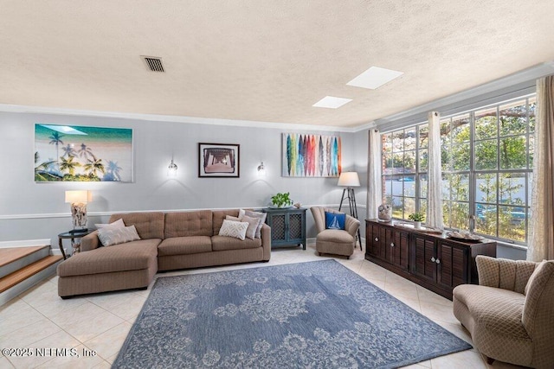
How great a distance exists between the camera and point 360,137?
5492 millimetres

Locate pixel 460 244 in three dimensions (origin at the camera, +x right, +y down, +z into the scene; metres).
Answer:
(2.15, 0.70, 2.74)

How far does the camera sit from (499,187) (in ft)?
9.95

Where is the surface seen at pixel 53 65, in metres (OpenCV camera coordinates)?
(-2.44, -1.30, 2.54)

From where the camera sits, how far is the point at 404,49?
2215 mm

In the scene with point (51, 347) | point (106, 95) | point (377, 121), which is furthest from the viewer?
point (377, 121)

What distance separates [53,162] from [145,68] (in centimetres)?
302

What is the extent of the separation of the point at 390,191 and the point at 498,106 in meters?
2.17

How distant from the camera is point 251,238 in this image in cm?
405

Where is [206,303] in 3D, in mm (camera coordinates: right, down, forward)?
(-822, 1392, 2723)

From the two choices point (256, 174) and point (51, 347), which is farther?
point (256, 174)

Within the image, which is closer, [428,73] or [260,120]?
[428,73]

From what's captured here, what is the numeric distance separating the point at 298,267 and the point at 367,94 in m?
2.90

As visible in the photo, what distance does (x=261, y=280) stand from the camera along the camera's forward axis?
3365 mm

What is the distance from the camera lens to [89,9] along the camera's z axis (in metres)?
1.70

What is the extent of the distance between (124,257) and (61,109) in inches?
120

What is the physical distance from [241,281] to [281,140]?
10.3 ft

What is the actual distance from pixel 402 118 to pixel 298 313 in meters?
3.86

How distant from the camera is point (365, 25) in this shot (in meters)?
1.87

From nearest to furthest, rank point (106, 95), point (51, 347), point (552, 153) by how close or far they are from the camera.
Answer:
point (51, 347) < point (552, 153) < point (106, 95)

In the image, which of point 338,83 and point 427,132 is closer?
point 338,83

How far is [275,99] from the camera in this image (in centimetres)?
362

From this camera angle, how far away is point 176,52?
7.43 feet
